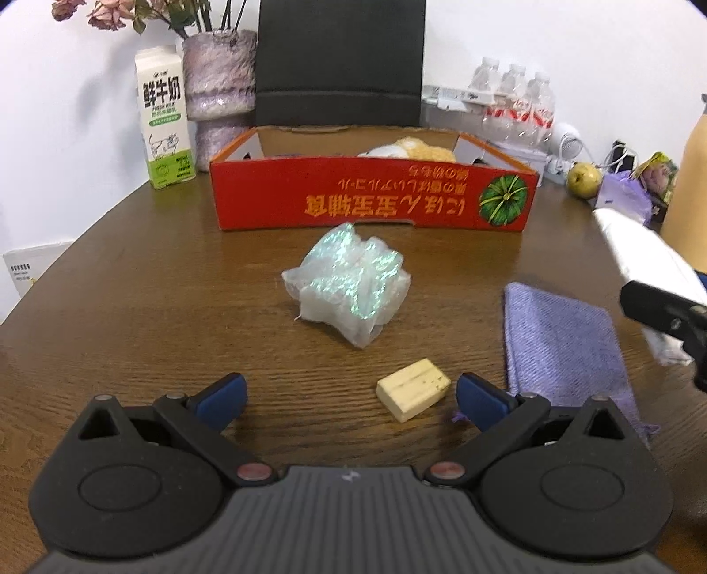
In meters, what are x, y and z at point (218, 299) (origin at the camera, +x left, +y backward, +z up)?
(0.094, -0.219, -0.004)

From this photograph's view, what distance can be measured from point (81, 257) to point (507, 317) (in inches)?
16.11

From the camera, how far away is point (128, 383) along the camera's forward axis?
6.02 inches

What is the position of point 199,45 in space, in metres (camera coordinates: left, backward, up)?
(0.227, -0.345, 0.370)

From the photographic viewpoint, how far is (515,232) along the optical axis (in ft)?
1.076

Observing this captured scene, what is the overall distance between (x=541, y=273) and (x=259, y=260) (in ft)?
0.803

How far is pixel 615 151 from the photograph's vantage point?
558 millimetres

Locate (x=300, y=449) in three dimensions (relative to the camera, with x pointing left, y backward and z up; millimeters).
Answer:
(23, -134, -69)

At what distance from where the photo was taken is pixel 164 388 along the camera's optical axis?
0.154m

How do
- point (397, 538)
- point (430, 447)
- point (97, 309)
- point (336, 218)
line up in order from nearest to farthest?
point (397, 538), point (430, 447), point (97, 309), point (336, 218)

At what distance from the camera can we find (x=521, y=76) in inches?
18.70

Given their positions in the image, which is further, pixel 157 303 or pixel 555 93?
pixel 555 93

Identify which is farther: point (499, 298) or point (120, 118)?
point (120, 118)

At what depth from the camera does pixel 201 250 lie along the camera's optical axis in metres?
0.273

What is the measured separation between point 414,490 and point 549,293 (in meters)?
0.228

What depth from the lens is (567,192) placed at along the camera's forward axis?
0.502 meters

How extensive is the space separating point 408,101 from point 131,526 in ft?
1.754

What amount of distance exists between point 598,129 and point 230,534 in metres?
0.898

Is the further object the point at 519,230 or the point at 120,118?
the point at 120,118

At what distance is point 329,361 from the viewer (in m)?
0.178

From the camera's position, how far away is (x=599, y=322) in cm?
20.1

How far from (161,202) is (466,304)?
0.396 metres

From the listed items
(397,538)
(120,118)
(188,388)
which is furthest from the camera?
(120,118)
